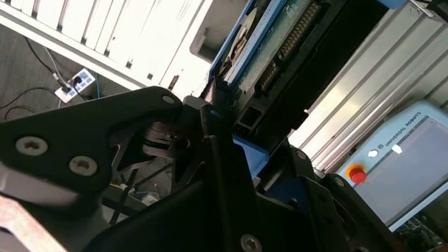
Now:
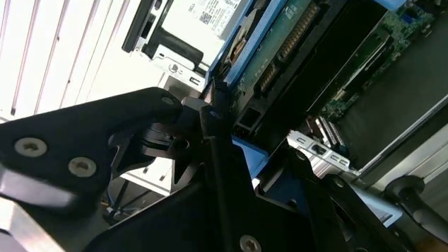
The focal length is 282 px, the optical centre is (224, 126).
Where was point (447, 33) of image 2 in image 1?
out of view
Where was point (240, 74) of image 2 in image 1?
moved
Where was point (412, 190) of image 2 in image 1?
out of view
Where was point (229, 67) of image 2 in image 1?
moved
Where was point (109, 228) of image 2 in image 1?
on the gripper
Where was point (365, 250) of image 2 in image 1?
on the gripper
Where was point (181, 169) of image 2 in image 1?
on the gripper
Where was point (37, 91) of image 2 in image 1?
out of view
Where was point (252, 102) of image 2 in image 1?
moved
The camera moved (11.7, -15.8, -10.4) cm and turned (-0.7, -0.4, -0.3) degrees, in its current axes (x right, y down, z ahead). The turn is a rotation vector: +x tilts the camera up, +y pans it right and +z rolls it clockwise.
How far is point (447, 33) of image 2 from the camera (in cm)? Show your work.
In image 1: out of view, so can't triangulate
Estimated depth ≈ 37.4 cm
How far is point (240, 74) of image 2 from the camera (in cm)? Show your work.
In image 1: it moved, so can't triangulate
Estimated depth ≈ 14.5 cm
